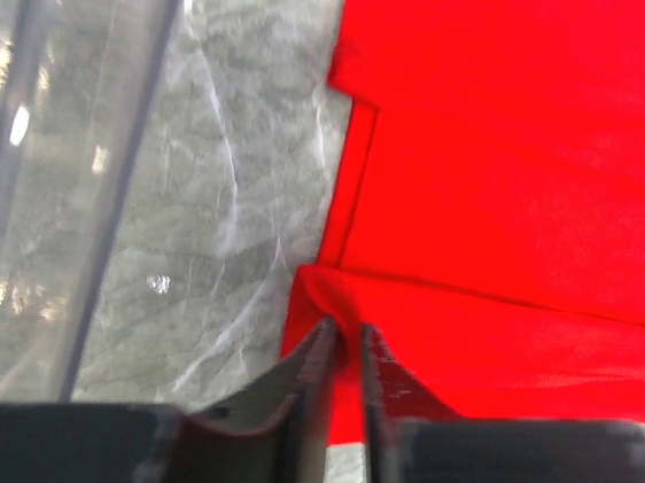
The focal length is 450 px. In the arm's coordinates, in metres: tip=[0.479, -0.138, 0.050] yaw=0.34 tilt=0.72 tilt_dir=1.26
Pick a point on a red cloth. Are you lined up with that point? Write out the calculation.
Red cloth: at (529, 232)
Going straight down, the gripper lands at: (319, 305)
Gap right in the picture ≈ 0.109 m
Gap up in the picture ≈ 0.018 m
Picture right, in the arm's axes = (cos(yaw), sin(yaw)) = (cos(0.34), sin(0.34)) = (0.943, 0.333)
Picture up, in the arm's axes = (-sin(yaw), cos(yaw)) = (-0.333, 0.943)
Move = gap right × picture right + gap up × picture up = 0.109 × (0.943, 0.333) + 0.018 × (-0.333, 0.943) = (0.097, 0.053) m
New position = tip + move = (0.479, -0.138) + (0.097, 0.053) = (0.576, -0.085) m
Length of the move = √(0.097² + 0.053²) = 0.111 m
Lined up (within 0.02 m)? 0.111 ≥ 0.02, so no
